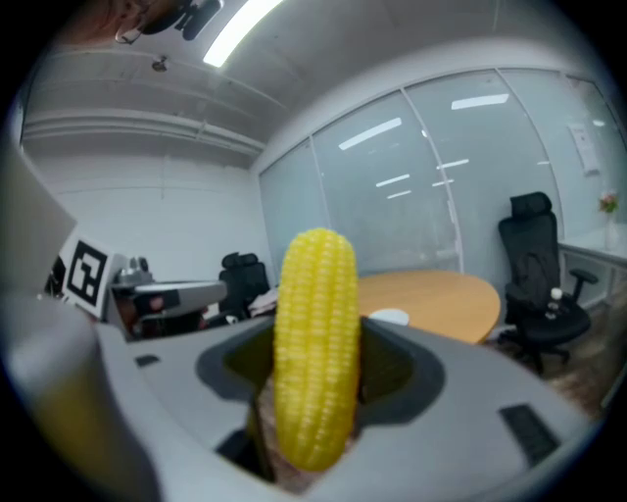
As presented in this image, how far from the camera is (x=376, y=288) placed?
34.52 inches

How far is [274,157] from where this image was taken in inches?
73.93

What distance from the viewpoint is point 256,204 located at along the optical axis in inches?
87.08

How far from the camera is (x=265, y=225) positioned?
2168 millimetres

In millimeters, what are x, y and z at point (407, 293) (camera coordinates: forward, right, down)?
(686, 478, 242)

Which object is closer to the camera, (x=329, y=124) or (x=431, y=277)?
(x=431, y=277)

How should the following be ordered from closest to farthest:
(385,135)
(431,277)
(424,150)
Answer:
(431,277) → (424,150) → (385,135)

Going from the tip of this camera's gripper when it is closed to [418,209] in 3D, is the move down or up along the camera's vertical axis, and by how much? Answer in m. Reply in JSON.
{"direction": "up", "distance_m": 0.353}

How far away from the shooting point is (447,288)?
58.3 centimetres

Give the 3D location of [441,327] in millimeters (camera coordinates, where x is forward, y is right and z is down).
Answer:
(347, 394, 252)

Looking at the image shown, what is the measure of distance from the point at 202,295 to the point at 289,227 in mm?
1780

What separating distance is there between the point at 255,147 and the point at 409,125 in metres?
2.173

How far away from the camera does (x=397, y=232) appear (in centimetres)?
113.0

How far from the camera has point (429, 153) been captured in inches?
34.29

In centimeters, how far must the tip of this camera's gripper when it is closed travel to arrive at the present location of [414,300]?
69.5

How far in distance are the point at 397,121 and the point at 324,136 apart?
76.4 centimetres

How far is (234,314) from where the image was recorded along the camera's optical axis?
1329 millimetres

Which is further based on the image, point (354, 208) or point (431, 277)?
point (354, 208)

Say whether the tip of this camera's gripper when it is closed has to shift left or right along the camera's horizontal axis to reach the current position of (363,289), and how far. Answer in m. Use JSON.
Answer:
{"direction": "right", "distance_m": 0.317}

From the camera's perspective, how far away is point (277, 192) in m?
1.926

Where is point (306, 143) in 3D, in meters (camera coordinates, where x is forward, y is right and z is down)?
(1.555, -0.117, -1.245)

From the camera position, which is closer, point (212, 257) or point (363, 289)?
point (363, 289)

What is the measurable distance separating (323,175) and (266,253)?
1.386m

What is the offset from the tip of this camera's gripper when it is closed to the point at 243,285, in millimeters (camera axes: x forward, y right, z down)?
(1373, -777, 361)

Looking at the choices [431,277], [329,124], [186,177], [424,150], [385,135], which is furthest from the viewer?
[186,177]

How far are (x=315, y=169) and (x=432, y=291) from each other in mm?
1533

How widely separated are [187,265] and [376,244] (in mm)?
2054
